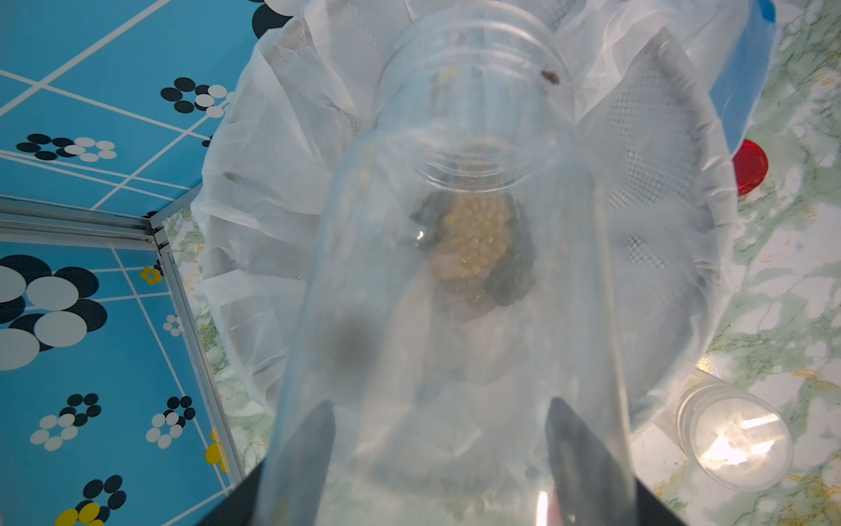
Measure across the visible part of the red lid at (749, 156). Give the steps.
Real size ≈ 4.4 cm
Opposite edges: (746, 140), (755, 187)
Size in pixels = √((755 - 746)² + (187 - 140)²) = 48 px
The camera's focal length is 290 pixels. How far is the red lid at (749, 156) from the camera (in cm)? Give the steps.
Distance = focal length × real size / size in pixels = 290 × 4.4 / 48 = 26.6 cm
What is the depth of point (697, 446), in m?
0.309
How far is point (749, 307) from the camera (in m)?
0.292
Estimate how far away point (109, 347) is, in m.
0.382
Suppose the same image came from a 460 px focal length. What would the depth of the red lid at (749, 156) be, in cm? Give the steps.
Distance = focal length × real size / size in pixels = 460 × 4.4 / 48 = 42.2 cm
